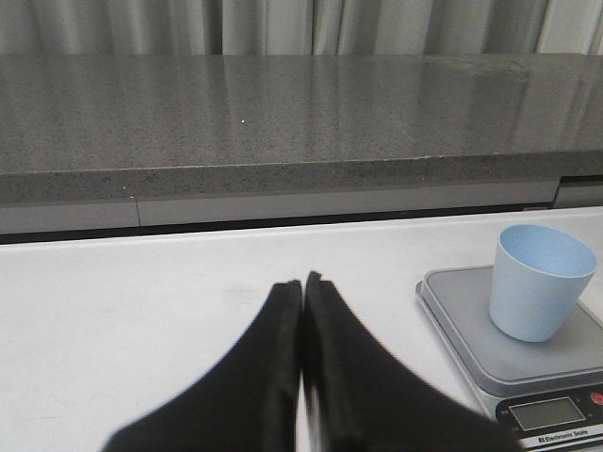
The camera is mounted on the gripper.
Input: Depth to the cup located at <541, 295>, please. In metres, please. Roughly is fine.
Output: 0.37
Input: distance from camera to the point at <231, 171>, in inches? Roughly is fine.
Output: 22
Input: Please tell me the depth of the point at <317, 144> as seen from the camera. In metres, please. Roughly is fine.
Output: 0.62
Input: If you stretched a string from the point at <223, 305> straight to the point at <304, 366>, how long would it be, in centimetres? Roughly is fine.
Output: 40
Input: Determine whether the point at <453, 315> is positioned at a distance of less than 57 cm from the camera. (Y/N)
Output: Y.
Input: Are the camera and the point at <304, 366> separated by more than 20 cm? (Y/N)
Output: N.
